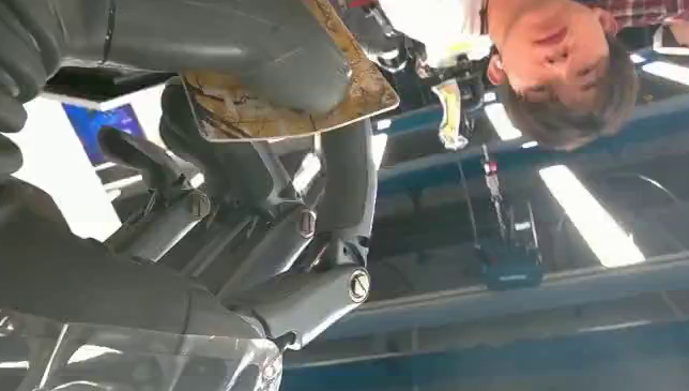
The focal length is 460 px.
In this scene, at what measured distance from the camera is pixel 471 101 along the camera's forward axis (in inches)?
80.45

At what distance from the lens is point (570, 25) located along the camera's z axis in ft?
2.040

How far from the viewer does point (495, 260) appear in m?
2.142

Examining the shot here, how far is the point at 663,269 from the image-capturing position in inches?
85.82
